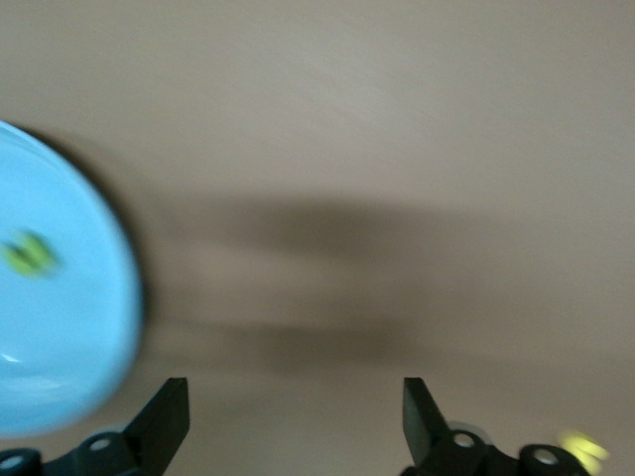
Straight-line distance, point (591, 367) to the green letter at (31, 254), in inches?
It's about 14.0 inches.

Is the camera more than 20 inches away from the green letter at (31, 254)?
no

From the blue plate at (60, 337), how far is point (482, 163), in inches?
Roughly 11.0 inches in a straight line.

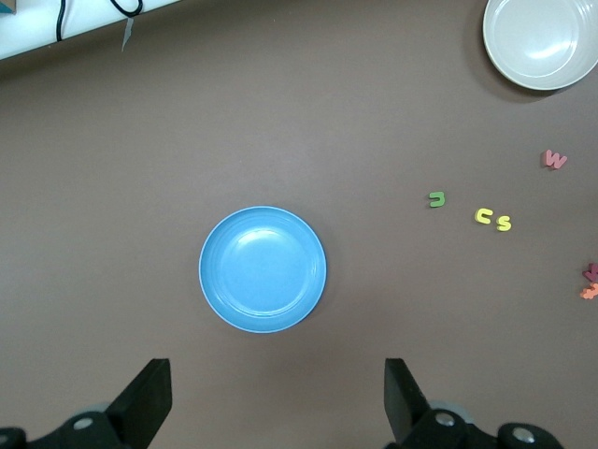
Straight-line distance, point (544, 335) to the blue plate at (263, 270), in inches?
It's about 18.7 inches.

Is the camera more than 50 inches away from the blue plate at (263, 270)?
no

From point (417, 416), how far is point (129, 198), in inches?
Roughly 22.7 inches in a straight line.

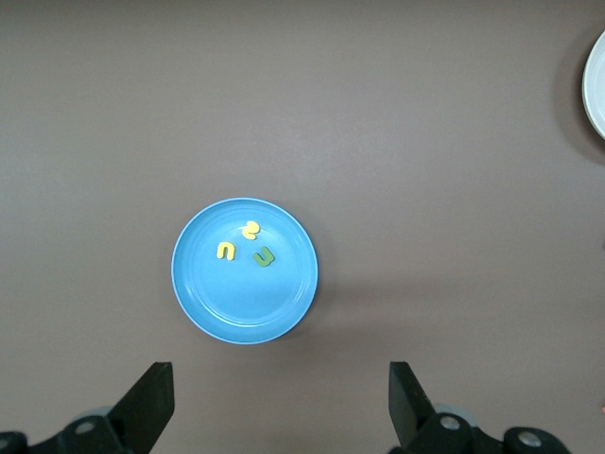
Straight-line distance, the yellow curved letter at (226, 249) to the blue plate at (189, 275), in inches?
It's about 2.5 inches.

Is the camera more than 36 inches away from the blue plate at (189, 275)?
no

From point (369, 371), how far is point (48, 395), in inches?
Roughly 18.7 inches in a straight line.

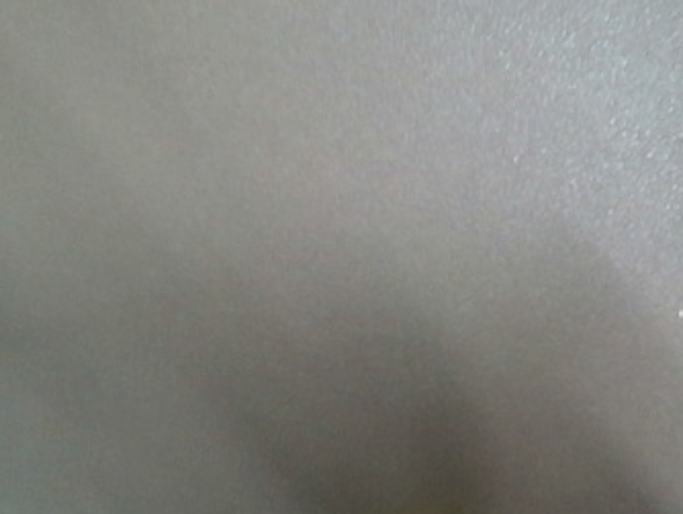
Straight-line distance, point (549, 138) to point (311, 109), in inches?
It's about 1.8 inches.

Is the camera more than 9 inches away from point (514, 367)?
no

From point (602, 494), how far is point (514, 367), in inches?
Roughly 1.2 inches in a straight line.

